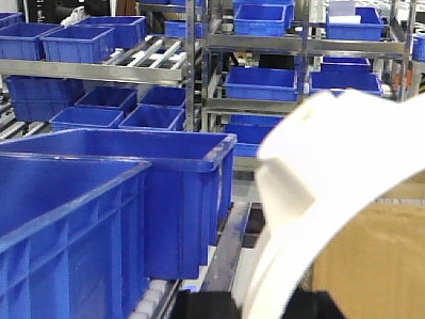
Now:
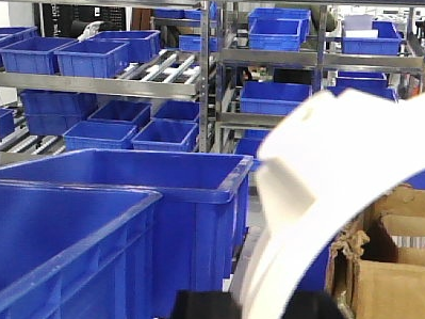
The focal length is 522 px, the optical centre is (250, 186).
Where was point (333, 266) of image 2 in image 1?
hidden
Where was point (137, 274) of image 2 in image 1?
[130, 234]
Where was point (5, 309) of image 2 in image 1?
[25, 240]
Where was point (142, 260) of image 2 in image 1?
[134, 222]
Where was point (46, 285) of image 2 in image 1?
[57, 225]
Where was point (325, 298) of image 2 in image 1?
on the gripper
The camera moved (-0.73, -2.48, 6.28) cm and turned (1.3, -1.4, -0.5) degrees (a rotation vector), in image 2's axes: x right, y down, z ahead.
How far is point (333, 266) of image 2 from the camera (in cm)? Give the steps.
Match in image 1: hidden, so can't triangulate
Estimated depth ≈ 33.9 cm
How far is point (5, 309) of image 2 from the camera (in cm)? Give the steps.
Match in image 1: (25, 240)
Lens distortion: small
With the camera's turn undone = (25, 240) rotated by (-1.3, 1.4, 0.5) degrees = (39, 249)
Disparity in y = 249 − 309 = -60 px
Pixels from centre = 249 − 186 = 63 px
Depth = (focal length × move down − pixels from centre × move ahead) ÷ disparity = (522 × (-2.48) − 63 × 6.28) ÷ (-60) = (-1294.56 − 395.64) ÷ (-60) = -1690.2 ÷ (-60) = 28.2 cm
